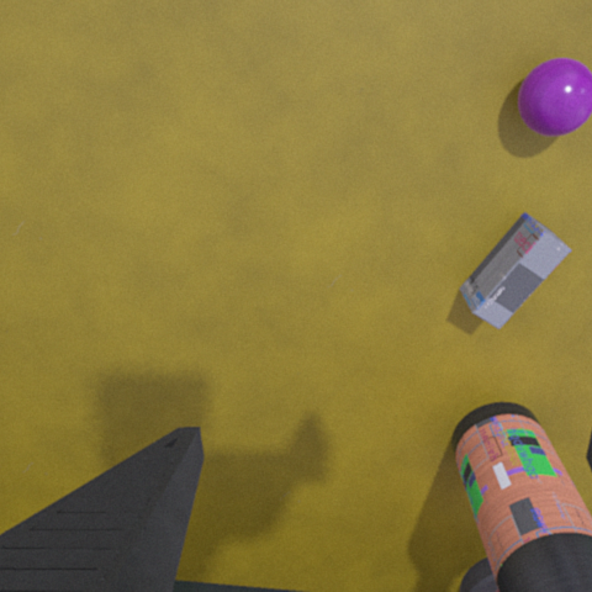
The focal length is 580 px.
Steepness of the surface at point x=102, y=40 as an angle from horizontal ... 0°
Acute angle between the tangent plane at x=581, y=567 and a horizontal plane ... 63°
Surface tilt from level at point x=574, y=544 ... 90°
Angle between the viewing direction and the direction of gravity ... 28°
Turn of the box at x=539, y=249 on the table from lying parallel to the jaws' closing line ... 55°
